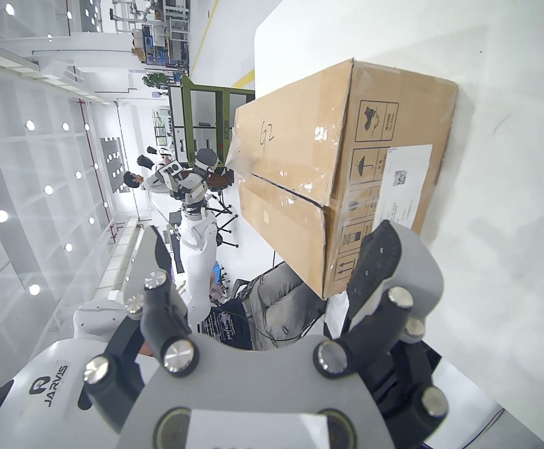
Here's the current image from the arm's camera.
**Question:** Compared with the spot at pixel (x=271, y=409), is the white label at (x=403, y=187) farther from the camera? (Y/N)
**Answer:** Y

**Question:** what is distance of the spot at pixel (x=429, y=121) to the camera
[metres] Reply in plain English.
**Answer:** The estimated depth of the spot at pixel (x=429, y=121) from the camera is 0.202 m.

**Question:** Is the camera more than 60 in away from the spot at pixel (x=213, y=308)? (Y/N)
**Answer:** N

